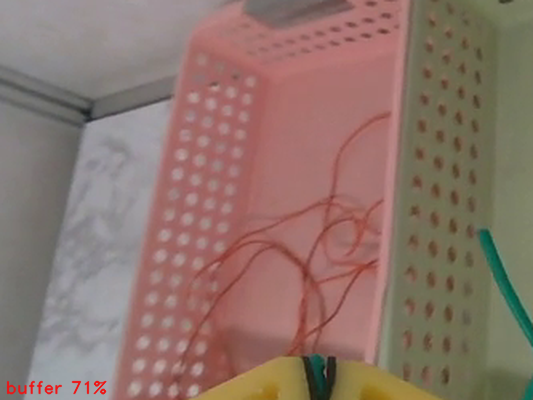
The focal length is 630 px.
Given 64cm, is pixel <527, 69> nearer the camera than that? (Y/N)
Y
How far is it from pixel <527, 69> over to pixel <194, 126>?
~23.9cm
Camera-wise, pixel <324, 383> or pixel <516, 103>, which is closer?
pixel <324, 383>
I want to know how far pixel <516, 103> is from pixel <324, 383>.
~30.6cm
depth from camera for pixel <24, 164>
~78.0cm
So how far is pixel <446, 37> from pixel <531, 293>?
~14.2cm
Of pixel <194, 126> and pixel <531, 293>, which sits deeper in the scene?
pixel <194, 126>
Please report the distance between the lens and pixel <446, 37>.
~33.0cm
